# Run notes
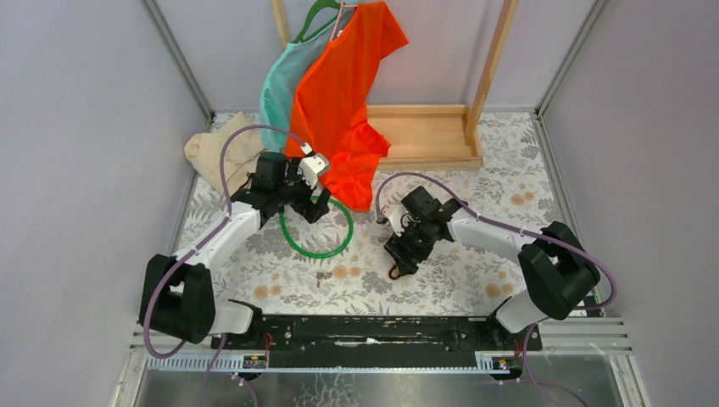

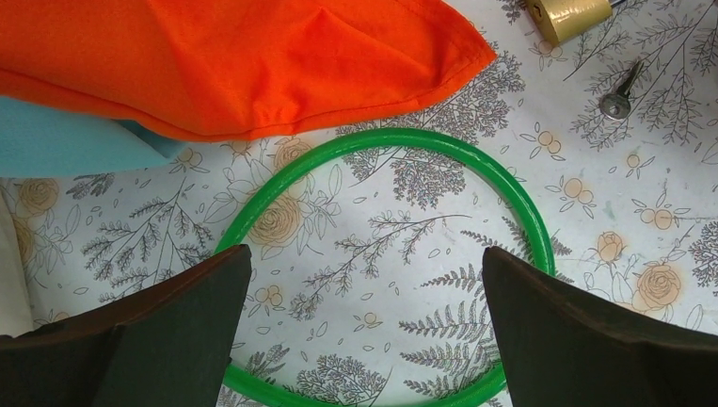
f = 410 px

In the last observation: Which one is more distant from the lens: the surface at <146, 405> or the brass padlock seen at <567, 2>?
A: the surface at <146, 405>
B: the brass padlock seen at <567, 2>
B: the brass padlock seen at <567, 2>
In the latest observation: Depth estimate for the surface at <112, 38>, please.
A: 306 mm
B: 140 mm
B: 140 mm
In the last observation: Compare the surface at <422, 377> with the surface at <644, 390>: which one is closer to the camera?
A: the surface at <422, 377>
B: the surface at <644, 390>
B: the surface at <644, 390>
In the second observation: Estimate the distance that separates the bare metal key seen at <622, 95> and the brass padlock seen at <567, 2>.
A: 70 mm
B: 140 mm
A: 70 mm
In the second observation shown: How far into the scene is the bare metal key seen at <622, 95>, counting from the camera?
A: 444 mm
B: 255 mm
B: 255 mm
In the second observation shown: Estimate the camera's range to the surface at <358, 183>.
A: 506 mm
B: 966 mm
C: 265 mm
C: 265 mm
